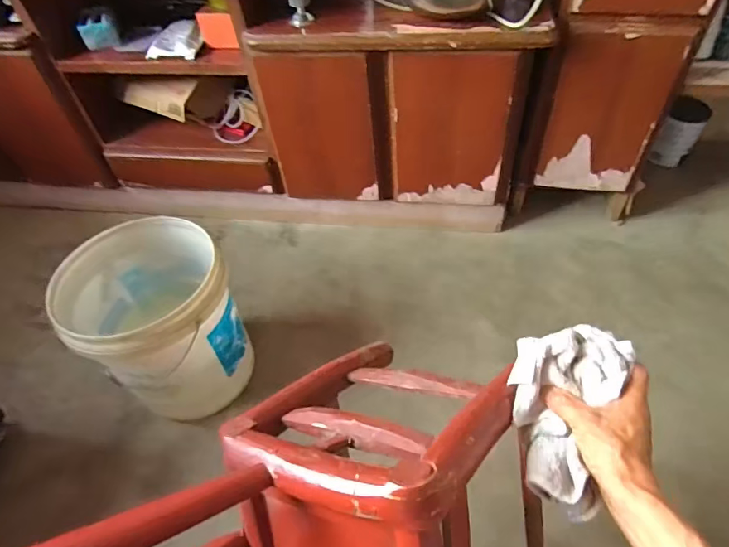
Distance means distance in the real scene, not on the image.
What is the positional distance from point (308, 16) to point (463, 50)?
1.105 ft

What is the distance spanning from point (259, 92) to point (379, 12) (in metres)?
0.391

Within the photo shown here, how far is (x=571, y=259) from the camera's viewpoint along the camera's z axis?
3.768ft

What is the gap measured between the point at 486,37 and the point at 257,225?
0.767 m

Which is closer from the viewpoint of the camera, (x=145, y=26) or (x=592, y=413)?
(x=592, y=413)

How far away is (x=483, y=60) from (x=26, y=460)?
1155mm

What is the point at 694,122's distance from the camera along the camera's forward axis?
128.3 centimetres

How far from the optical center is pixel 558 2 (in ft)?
2.874

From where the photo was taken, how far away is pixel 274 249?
4.427ft

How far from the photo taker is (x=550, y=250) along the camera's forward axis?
1.196m

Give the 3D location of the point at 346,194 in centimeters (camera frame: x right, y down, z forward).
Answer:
(-4.6, -21.1, 124.1)

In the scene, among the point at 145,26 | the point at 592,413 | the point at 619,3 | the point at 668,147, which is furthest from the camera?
the point at 668,147

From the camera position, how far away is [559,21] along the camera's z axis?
899 millimetres

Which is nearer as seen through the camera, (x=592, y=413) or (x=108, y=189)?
(x=592, y=413)

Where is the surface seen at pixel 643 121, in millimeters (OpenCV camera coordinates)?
(604, -329, 979)

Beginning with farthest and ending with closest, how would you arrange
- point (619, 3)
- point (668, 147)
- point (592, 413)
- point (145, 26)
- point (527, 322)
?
point (668, 147) → point (145, 26) → point (527, 322) → point (619, 3) → point (592, 413)

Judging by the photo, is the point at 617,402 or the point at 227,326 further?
the point at 227,326

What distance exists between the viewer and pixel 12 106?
121.2 centimetres

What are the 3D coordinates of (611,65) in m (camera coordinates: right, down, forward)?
(0.505, -0.424, 0.926)

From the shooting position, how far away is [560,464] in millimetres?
436

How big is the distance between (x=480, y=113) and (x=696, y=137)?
771 millimetres

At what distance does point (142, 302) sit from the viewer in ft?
3.360

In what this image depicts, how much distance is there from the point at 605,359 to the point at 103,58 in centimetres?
125.1
